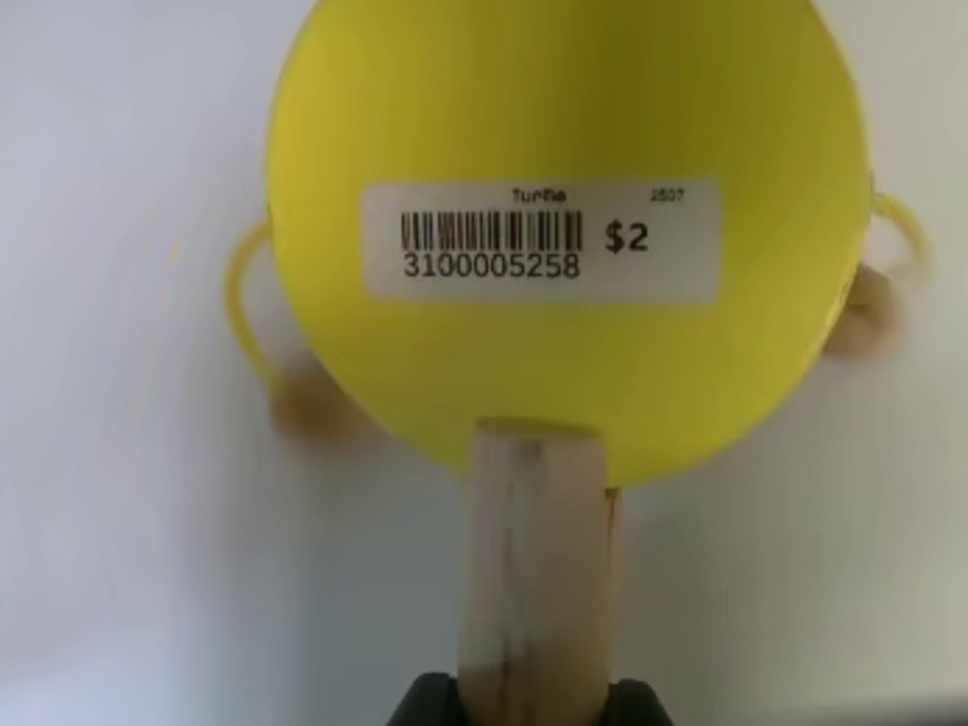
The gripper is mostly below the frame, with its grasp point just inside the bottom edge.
The yellow round toy at [564, 182] is located 5.4 cm from the end effector's fingertips.
Distance from the claw tips to the wooden stick at [542, 598] is estimated at 1.9 cm.
Measured at the fingertips, my distance to the white label at [542, 235] is 4.9 cm.
